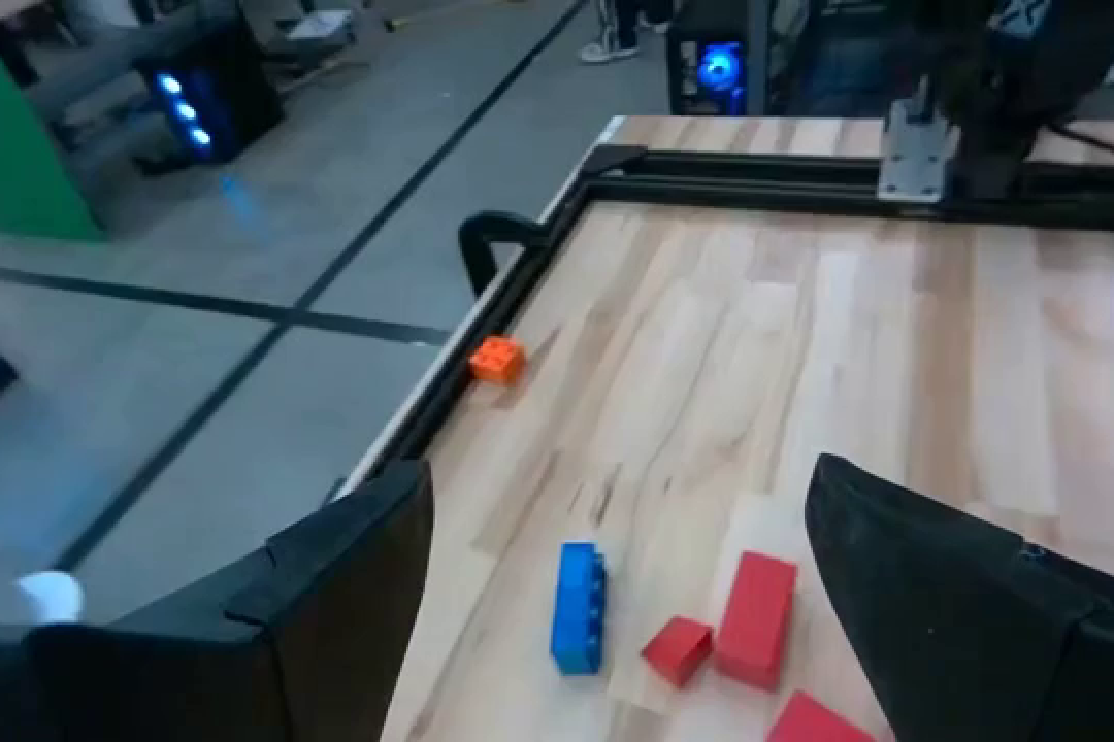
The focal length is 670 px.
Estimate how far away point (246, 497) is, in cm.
171.2
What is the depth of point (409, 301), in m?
2.197
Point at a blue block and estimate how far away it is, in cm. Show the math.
Location: (582, 578)
Edge pixels: (574, 673), (584, 542)
Apparent size = sqrt((584 - 574)^2 + (673 - 542)^2) = 131 px
Real size ≈ 7.0 cm
Depth = focal length * real size / apparent size = 670 * 7.0 / 131 = 35.8 cm
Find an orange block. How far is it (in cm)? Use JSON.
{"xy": [500, 357], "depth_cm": 53.6}
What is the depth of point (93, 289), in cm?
267.0
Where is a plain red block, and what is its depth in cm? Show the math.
Location: (751, 629)
Edge pixels: (743, 681), (766, 557)
Apparent size = sqrt((766 - 743)^2 + (681 - 557)^2) = 126 px
Real size ≈ 6.5 cm
Depth = focal length * real size / apparent size = 670 * 6.5 / 126 = 34.6 cm
